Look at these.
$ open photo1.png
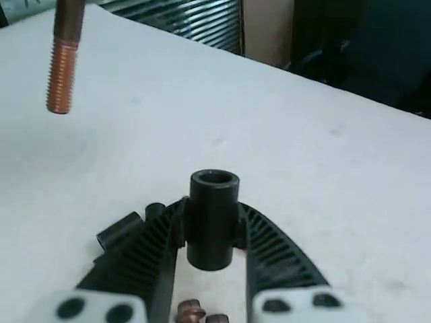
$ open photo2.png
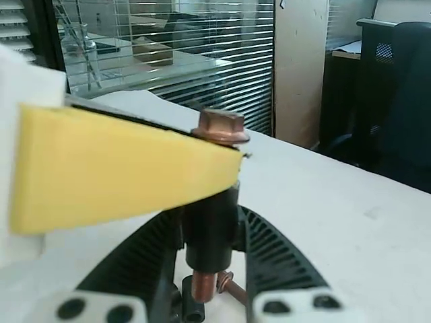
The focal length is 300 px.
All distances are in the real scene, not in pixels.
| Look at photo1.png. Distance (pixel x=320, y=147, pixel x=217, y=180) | 9 inches |
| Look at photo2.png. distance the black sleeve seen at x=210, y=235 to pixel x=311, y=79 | 84 inches |
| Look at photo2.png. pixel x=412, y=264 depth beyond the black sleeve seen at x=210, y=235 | 7 inches |
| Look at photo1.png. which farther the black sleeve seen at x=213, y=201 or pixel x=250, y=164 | pixel x=250, y=164 |
